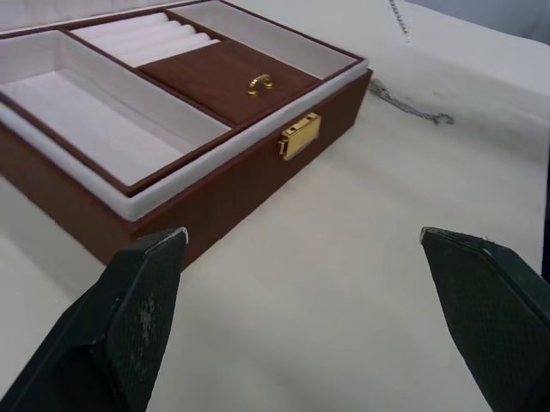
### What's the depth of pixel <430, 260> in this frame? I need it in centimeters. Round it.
9 centimeters

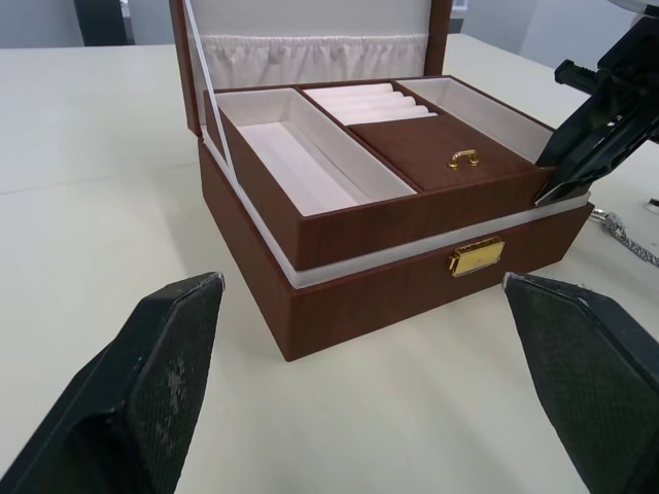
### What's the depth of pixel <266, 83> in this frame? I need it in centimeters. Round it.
31 centimeters

